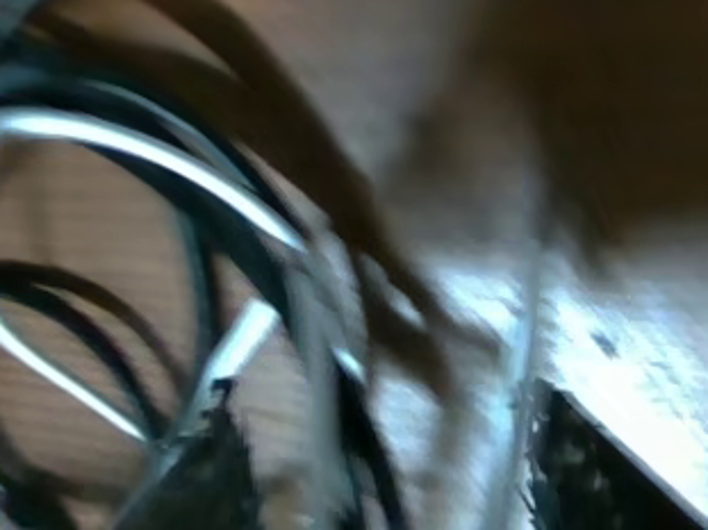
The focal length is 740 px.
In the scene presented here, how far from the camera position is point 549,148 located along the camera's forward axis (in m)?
0.106

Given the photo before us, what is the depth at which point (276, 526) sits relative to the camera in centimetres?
15.4

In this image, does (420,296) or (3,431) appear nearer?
(420,296)

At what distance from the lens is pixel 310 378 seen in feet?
0.429

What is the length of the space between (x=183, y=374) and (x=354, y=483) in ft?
0.135

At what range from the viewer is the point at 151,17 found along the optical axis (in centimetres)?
12.0

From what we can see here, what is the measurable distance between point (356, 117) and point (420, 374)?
0.046 meters

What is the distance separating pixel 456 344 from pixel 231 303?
4.3 centimetres

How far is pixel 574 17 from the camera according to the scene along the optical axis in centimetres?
9.8

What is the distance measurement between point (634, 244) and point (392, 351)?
45 mm

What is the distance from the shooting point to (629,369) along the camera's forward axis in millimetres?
116

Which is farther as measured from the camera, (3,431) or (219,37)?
(3,431)

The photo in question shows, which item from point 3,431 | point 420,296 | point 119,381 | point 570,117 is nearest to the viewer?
point 570,117

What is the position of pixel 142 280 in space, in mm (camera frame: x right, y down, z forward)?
(-41, 3, 144)

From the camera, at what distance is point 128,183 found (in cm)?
13.6

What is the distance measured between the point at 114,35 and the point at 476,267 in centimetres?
7.3

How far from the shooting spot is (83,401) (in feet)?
0.539

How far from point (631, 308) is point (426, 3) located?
55 mm

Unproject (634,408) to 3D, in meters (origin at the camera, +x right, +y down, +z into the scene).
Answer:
(0.045, 0.023, 0.118)

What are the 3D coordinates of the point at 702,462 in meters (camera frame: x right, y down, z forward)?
(0.055, 0.031, 0.118)

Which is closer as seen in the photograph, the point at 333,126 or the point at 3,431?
the point at 333,126

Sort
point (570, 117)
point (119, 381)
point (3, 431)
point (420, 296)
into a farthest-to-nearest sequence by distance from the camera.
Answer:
point (3, 431) → point (119, 381) → point (420, 296) → point (570, 117)

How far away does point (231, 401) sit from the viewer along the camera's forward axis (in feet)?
0.487
